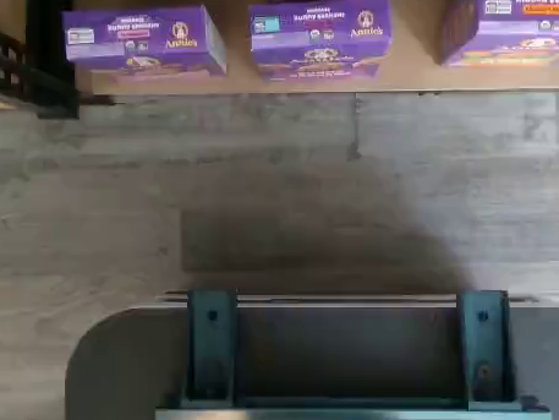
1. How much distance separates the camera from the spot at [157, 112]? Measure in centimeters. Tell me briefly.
Along the camera's viewing axis, the spot at [157, 112] is 100.1 centimetres out.
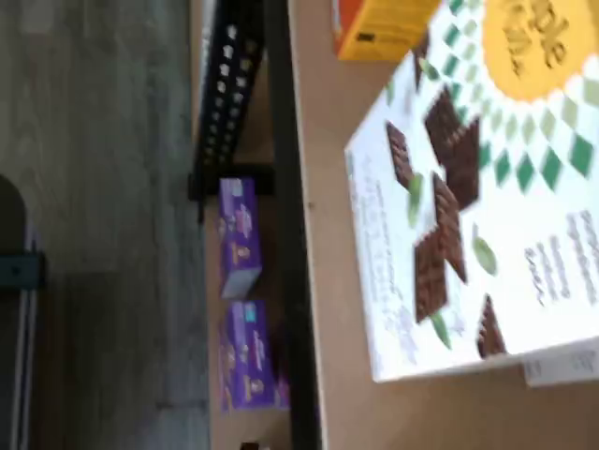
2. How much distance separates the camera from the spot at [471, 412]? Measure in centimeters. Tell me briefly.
Along the camera's viewing axis, the spot at [471, 412] is 31.7 centimetres out.
